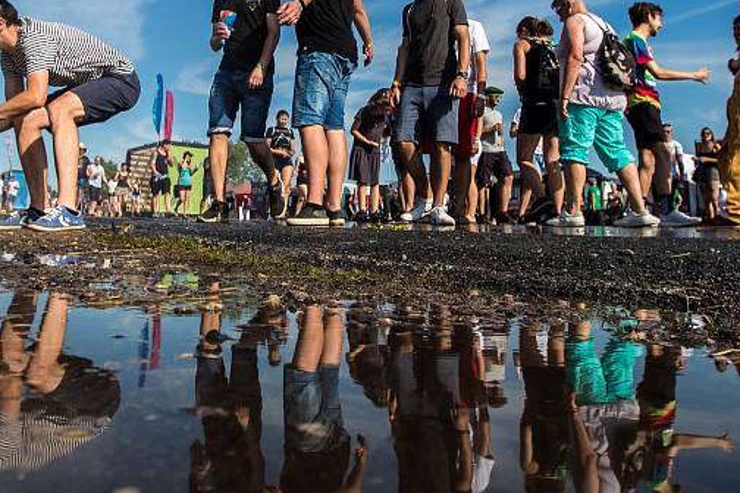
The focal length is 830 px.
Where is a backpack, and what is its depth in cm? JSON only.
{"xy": [614, 59], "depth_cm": 473.9}
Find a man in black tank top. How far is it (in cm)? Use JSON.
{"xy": [325, 60], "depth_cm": 457.5}
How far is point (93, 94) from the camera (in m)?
4.280
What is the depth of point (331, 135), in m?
4.668
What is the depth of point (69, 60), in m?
4.202
